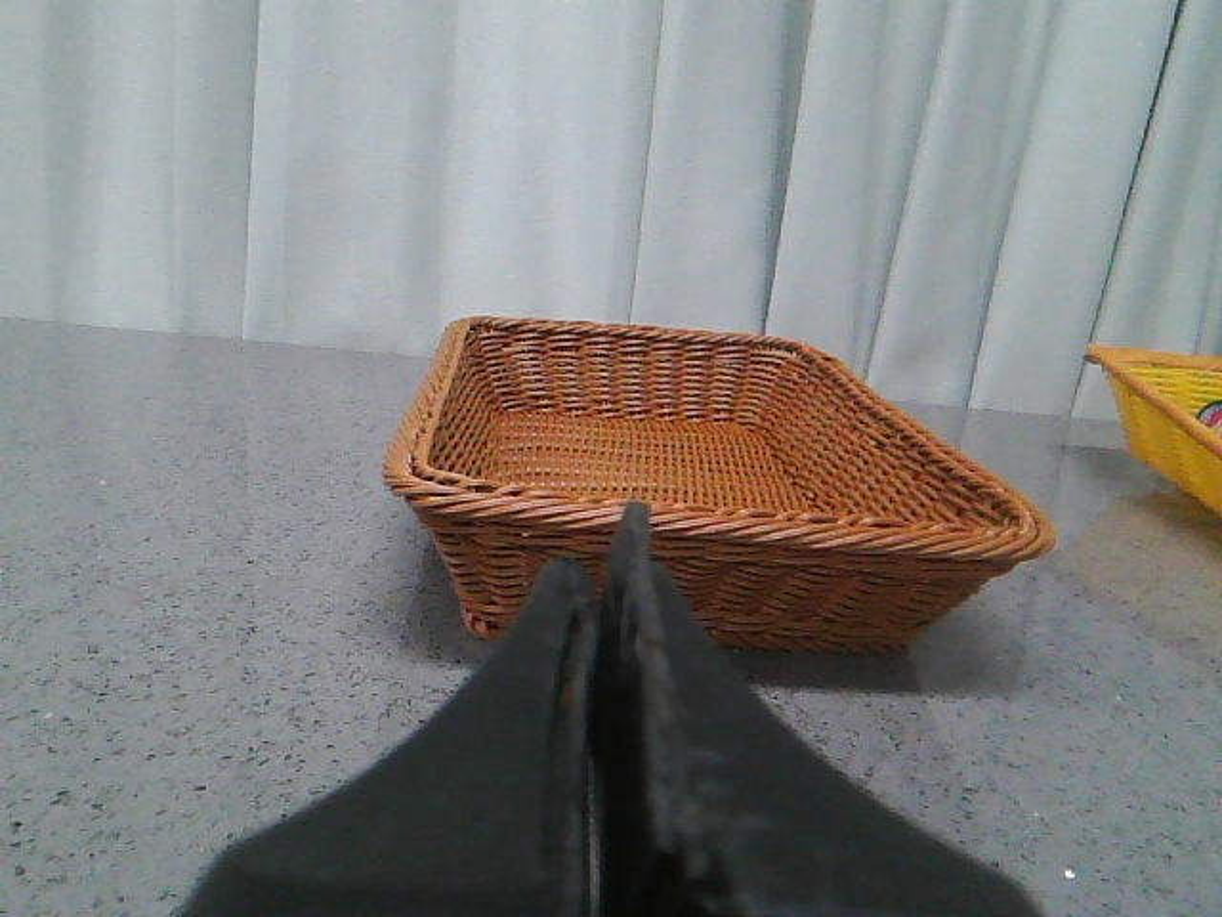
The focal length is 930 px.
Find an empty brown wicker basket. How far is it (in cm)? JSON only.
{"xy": [707, 518], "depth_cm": 30.6}
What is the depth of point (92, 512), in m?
0.42
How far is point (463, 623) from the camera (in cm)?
35.5
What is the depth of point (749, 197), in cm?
76.3
